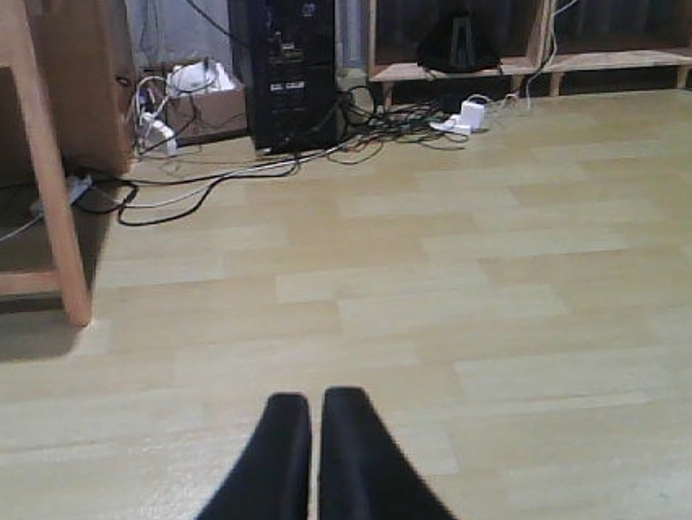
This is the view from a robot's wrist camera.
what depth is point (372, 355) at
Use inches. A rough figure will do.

That's 62 inches.

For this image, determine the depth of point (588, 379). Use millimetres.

It's roughly 1493 millimetres from the lens.

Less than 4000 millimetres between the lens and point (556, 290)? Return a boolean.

True

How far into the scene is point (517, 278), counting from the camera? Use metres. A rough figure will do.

1.79 metres.

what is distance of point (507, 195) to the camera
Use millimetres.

That's 2127 millimetres.

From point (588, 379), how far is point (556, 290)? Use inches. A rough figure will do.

~12 inches

